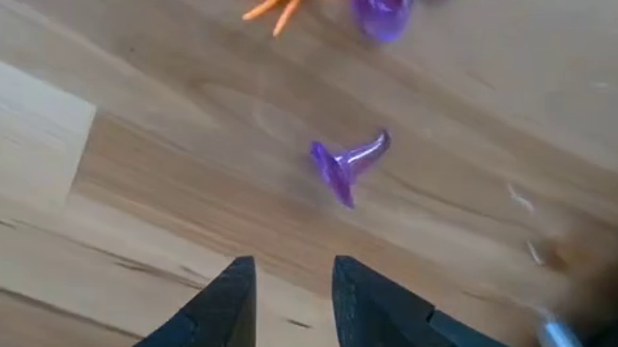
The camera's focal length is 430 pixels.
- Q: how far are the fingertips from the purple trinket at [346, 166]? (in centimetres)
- around 3.8 centimetres
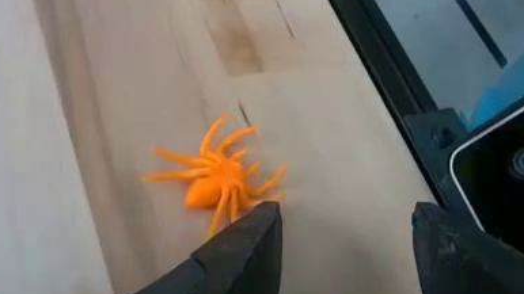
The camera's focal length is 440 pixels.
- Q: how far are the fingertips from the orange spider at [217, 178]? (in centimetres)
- around 3.5 centimetres
